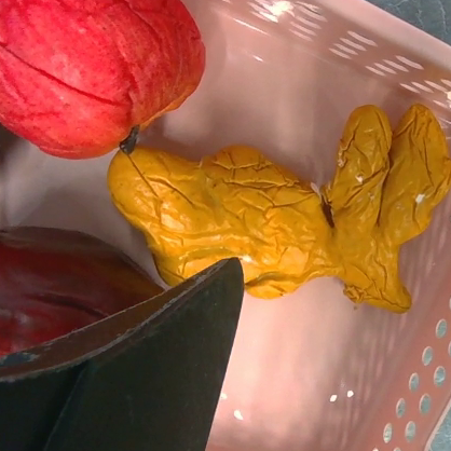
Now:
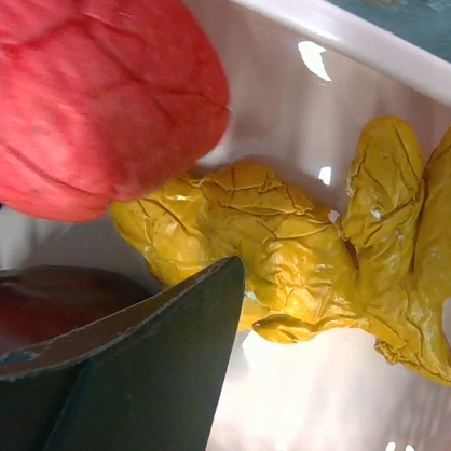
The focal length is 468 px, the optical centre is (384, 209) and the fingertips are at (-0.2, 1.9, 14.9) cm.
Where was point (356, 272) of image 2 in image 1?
[332, 230]
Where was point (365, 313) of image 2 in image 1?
[341, 262]
